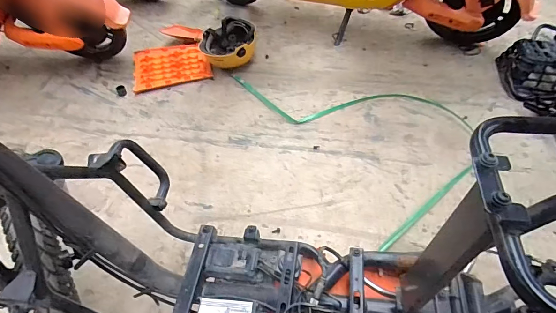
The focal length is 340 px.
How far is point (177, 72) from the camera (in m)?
1.490
